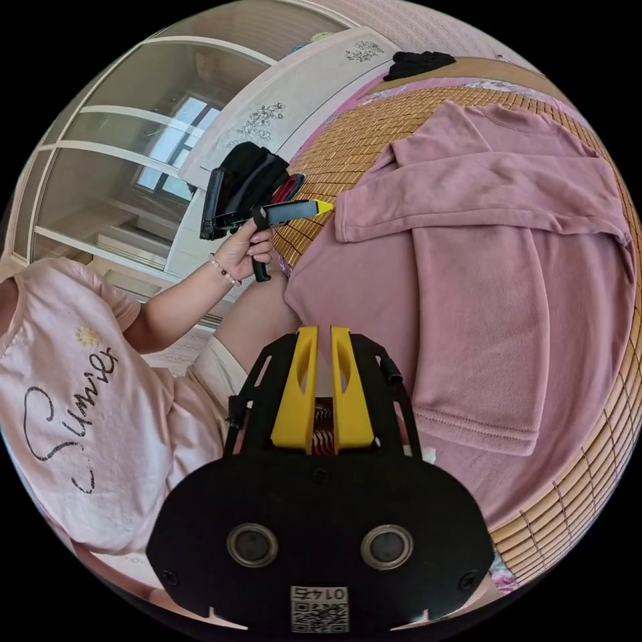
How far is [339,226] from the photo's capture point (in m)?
0.312

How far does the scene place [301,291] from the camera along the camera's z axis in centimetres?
36.5

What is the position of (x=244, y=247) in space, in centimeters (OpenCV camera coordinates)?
(-13.0, -13.3, 28.1)

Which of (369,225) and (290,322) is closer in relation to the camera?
(369,225)

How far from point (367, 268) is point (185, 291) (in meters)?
0.327

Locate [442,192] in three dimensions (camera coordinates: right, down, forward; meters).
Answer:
(0.164, -0.184, 0.186)

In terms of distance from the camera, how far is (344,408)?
0.069 metres

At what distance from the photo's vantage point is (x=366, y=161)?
1.121ft

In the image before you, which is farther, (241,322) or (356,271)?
(241,322)

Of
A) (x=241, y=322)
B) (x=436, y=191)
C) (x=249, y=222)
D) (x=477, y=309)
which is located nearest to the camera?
(x=477, y=309)

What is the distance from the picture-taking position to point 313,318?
32.7 centimetres

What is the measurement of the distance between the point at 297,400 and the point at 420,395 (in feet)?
0.481

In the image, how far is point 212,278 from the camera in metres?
0.301

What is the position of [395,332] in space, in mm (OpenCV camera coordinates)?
(85, 5, 209)

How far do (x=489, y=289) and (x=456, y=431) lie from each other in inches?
5.40

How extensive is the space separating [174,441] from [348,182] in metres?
0.584

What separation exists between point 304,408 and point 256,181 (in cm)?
69.2

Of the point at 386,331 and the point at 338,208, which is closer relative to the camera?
the point at 386,331

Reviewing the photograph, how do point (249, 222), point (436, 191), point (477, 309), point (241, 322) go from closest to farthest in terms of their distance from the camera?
point (477, 309) < point (436, 191) < point (249, 222) < point (241, 322)

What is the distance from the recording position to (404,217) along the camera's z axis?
22.6cm

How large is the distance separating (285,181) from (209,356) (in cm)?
59.8

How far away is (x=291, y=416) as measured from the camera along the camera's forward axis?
6.6 centimetres

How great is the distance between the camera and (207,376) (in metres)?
0.328
